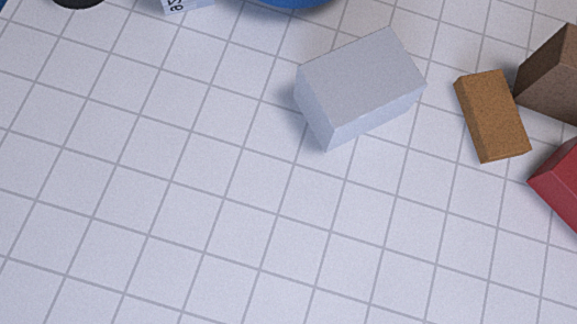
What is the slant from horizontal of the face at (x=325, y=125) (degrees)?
89 degrees

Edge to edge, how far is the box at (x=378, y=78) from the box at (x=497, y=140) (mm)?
41 millimetres

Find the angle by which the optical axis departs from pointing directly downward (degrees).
16 degrees

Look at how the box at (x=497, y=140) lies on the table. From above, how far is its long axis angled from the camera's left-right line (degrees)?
77 degrees

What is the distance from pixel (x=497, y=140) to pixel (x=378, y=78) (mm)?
99 millimetres

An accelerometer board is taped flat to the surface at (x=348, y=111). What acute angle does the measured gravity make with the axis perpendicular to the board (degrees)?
0 degrees

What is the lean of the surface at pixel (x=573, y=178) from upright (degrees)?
90 degrees

